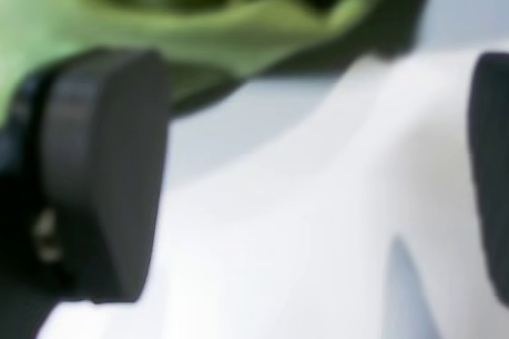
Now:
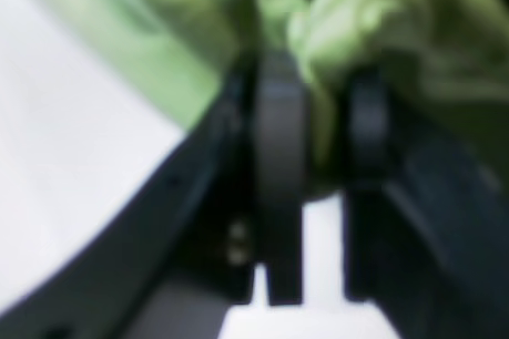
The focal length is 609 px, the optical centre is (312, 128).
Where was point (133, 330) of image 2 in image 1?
on the gripper
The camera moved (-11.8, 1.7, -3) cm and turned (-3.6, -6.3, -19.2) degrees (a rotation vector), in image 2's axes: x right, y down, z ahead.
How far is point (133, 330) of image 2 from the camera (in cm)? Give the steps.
Same point in image 1: it moves with the camera, so can't triangulate
Estimated depth ≈ 6.0 cm
